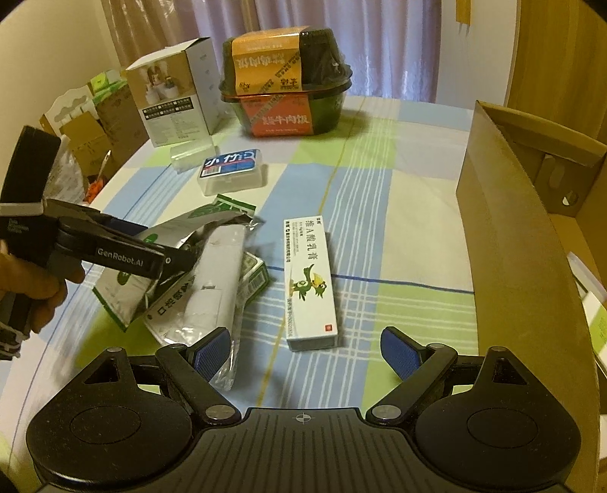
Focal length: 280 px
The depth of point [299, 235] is 0.26 m.
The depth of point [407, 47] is 0.96 m.
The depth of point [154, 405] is 0.05 m.
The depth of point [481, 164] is 0.21 m.
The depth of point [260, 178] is 0.35 m.
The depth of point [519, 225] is 0.14 m.
